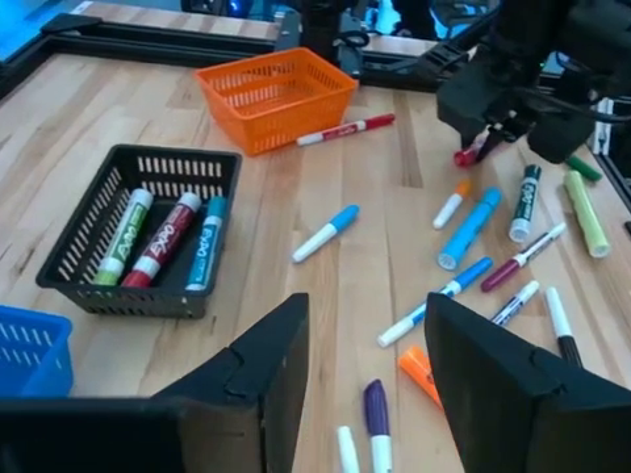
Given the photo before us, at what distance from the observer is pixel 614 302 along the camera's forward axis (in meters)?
0.361

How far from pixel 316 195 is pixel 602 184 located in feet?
1.104

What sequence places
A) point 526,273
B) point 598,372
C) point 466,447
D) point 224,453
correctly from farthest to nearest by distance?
point 526,273
point 598,372
point 466,447
point 224,453

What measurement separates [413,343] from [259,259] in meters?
0.145

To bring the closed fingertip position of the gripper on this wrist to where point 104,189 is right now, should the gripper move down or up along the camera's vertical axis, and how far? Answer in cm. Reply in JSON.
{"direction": "up", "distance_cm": 5.8}

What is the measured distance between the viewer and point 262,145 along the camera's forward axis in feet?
1.502

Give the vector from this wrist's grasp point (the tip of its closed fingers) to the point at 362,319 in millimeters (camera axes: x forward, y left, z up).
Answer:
(224, -23, -45)

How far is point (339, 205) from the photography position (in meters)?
0.421

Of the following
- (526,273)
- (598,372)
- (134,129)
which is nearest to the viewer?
(598,372)

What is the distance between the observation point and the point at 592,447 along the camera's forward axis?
48mm

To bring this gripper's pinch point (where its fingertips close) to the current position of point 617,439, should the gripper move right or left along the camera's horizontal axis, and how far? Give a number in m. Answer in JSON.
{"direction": "right", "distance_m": 0.018}

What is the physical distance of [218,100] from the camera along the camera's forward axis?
44.2 cm

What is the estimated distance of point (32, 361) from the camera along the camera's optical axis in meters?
0.277

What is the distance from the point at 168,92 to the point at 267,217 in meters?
0.258

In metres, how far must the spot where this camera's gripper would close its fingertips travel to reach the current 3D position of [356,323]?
0.227

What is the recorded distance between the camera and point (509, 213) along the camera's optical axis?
1.416ft

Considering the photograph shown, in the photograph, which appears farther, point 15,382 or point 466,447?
point 15,382

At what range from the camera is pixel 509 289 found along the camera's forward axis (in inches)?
14.27

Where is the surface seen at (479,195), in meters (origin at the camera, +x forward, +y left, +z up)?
(0.448, -0.175, 0.044)

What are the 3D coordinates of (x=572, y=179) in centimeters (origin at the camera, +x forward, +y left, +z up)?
(45.6, -28.3, 6.3)

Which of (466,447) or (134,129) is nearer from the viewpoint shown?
(466,447)

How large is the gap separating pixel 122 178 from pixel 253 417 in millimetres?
373

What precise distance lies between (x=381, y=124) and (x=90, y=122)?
1.106 feet

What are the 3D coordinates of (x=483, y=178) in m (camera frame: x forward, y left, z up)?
(0.471, -0.188, 0.066)

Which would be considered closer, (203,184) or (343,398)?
(343,398)

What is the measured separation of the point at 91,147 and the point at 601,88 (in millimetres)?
477

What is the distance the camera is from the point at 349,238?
0.392 metres
